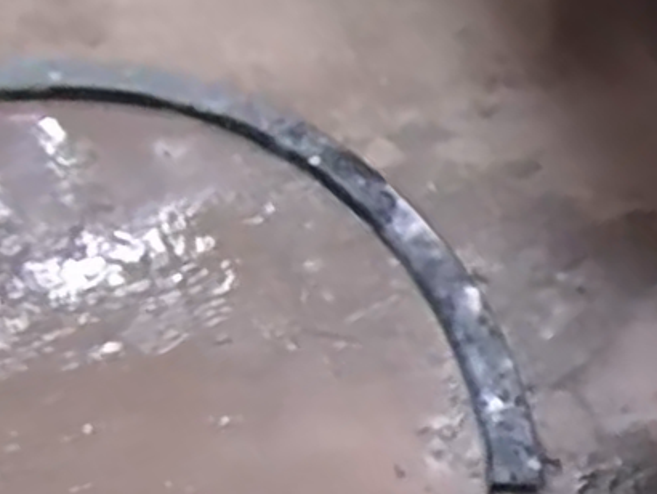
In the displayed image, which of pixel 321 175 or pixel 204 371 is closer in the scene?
pixel 204 371

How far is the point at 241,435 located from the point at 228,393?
1.61 inches

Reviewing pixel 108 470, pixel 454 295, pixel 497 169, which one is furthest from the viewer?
pixel 497 169

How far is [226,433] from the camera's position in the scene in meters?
0.878

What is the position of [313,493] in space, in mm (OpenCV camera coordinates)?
(-12, 200, 854)

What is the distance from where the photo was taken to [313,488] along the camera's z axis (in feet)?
2.813

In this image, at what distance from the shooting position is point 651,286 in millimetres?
973

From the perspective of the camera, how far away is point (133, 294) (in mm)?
964

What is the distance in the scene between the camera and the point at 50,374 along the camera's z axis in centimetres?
91.4

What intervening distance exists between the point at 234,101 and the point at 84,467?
40.2 cm

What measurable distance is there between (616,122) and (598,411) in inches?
13.39

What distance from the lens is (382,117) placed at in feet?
3.550

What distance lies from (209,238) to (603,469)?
409mm

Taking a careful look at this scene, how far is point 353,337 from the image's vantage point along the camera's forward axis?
94.5cm

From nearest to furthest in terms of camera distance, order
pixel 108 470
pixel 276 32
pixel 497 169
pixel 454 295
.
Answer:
pixel 108 470, pixel 454 295, pixel 497 169, pixel 276 32

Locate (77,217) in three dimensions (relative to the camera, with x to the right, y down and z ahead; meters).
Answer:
(-0.239, -0.028, 1.007)

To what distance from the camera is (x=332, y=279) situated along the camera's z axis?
38.41 inches

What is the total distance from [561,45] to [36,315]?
0.620 meters

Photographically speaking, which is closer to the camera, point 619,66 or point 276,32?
point 619,66

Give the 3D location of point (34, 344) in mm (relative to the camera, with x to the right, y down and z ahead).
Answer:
(-259, 86, 928)

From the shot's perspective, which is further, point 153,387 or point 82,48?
point 82,48

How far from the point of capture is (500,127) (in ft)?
3.541

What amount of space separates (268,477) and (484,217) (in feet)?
1.083
